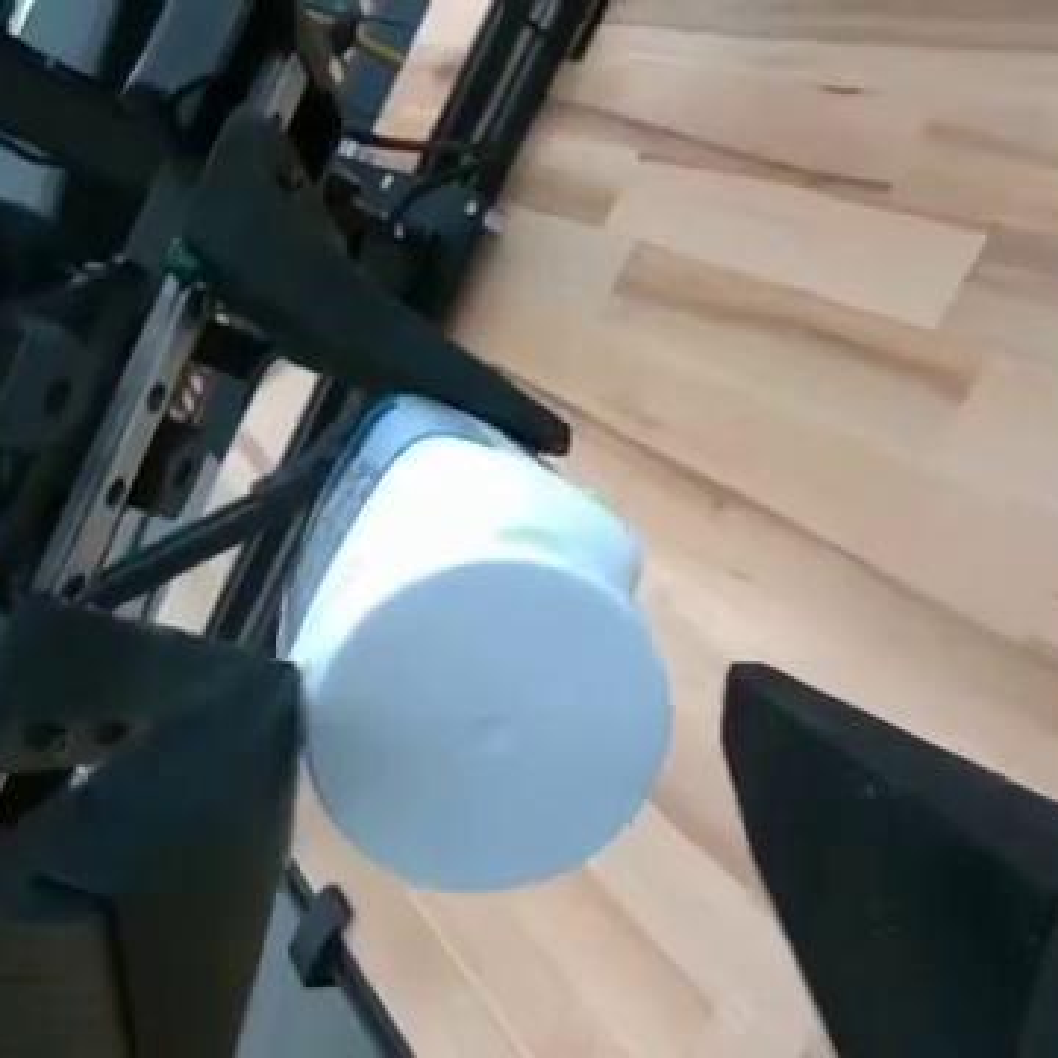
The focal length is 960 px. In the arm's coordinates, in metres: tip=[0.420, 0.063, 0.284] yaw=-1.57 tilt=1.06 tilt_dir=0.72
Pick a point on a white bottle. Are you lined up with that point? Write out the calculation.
White bottle: at (462, 633)
Where the gripper would land if lowered straight down: (526, 697)
Error right in the image ~ 0.003 m
Error up in the image ~ 0.005 m
Image right, in the arm's axes = (cos(yaw), sin(yaw)) = (cos(-1.57), sin(-1.57)) = (0.001, -1.000)
Image up, in the arm's axes = (-sin(yaw), cos(yaw)) = (1.000, 0.001)
Move = error right * image right + error up * image up = 0.003 * (0.001, -1.000) + 0.005 * (1.000, 0.001) = (0.005, -0.003) m
Target = tip + move = (0.420, 0.063) + (0.005, -0.003) = (0.425, 0.060) m
Distance to move = sqrt(0.005**2 + (-0.003)**2) = 0.006 m
Lined up (within 0.02 m)? 0.006 < 0.02, so yes
